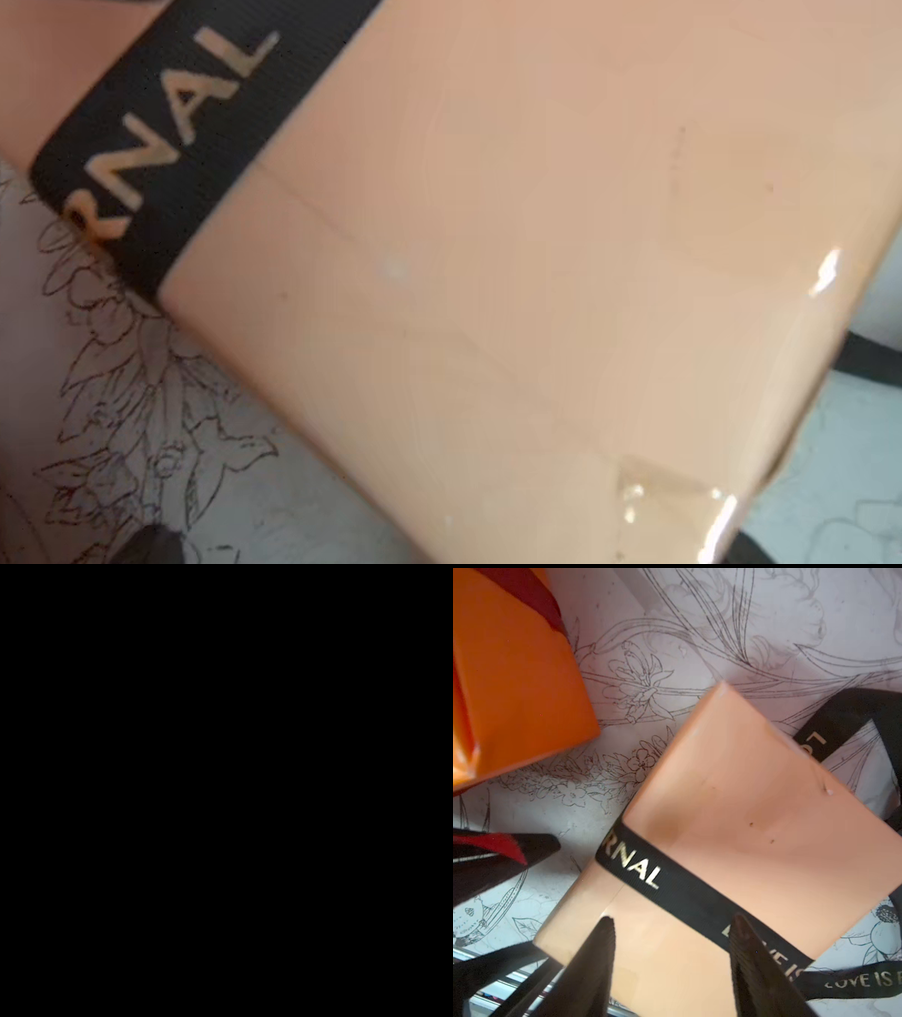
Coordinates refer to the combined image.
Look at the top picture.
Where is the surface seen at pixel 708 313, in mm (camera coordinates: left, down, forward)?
(-29, 3, 86)

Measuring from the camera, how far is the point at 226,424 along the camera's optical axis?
0.150 m

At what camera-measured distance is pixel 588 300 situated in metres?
0.087

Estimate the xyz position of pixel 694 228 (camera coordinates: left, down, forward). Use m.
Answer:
(-0.029, -0.007, 0.089)

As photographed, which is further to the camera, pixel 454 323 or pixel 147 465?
pixel 147 465

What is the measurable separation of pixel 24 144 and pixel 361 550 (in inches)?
3.50

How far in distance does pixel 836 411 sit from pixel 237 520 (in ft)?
0.381

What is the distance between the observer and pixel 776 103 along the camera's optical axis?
9.4cm

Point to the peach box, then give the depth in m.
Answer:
[566, 141], 0.093 m

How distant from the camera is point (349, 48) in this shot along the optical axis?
0.097 meters

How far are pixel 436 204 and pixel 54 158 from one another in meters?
0.048

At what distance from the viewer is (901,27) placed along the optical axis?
9.7 cm

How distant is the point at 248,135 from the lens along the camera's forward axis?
93mm

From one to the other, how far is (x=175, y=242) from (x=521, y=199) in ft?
0.137

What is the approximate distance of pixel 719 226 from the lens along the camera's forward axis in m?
0.089

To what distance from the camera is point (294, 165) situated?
9.2cm

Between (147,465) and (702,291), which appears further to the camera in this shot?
(147,465)
